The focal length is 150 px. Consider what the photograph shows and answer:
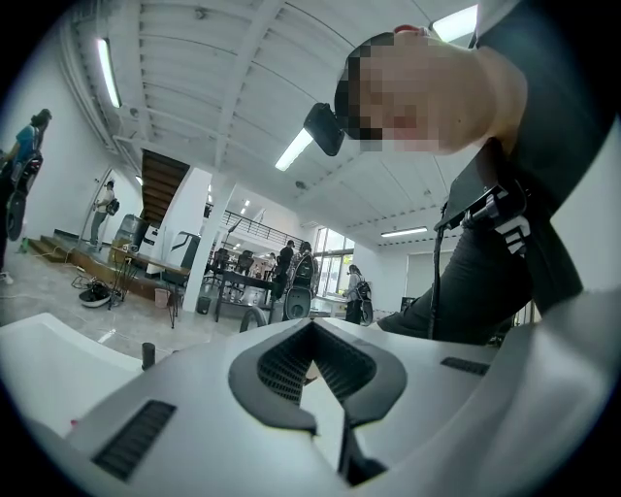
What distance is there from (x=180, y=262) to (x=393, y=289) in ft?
19.521

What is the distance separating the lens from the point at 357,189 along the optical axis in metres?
2.745

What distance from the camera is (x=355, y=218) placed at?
12.825ft

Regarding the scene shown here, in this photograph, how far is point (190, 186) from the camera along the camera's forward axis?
99.45 inches

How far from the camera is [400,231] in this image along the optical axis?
3.268 metres

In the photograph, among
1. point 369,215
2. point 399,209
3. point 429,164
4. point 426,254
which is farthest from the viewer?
point 426,254

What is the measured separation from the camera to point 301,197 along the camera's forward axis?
3.316 m

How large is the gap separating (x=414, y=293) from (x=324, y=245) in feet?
12.827

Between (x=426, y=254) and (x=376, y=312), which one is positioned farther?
(x=376, y=312)

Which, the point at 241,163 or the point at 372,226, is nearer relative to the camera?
the point at 241,163

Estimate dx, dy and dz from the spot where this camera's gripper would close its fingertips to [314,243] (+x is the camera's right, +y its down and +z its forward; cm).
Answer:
(16.4, -28.1, 640.7)

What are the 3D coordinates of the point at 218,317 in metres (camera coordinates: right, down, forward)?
(-1.630, 1.235, 2.196)

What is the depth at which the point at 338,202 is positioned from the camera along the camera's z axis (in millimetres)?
3329

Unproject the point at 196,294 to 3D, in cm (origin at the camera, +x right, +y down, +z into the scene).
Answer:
(-200.5, 81.4, 211.8)

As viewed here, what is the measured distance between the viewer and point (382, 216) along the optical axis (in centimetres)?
345.1

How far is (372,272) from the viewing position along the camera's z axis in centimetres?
530.4

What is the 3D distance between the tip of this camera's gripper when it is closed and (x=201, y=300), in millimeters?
2943

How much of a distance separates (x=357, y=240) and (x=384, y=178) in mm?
2636

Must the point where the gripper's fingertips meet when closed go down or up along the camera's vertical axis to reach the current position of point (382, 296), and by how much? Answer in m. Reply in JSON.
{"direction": "down", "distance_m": 1.676}

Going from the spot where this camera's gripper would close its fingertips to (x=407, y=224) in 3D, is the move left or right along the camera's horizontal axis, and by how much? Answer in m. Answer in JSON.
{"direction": "right", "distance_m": 2.399}

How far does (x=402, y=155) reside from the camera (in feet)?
5.622

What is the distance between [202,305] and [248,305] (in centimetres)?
84.7

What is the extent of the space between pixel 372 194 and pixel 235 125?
2.753 meters

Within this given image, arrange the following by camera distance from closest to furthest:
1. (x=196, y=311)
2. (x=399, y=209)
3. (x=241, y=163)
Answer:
(x=196, y=311) → (x=241, y=163) → (x=399, y=209)

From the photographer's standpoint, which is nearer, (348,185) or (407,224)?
(348,185)

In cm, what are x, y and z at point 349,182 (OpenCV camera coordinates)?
(74.0, -124.9, 260.9)

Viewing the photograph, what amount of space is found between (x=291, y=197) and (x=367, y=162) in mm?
2109
